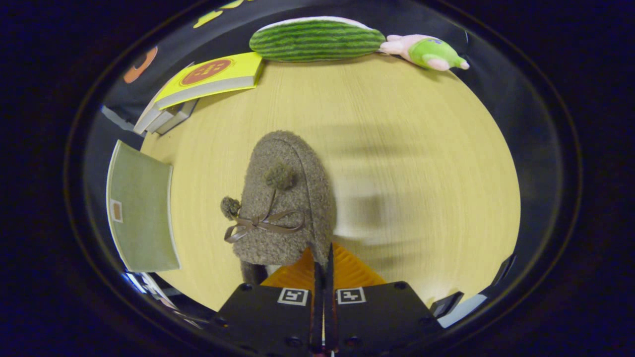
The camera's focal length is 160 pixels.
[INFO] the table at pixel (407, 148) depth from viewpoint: 204 millimetres
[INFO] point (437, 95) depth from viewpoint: 219 millimetres
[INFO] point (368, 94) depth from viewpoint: 228 millimetres
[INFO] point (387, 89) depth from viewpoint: 228 millimetres
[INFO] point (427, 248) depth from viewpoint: 174 millimetres
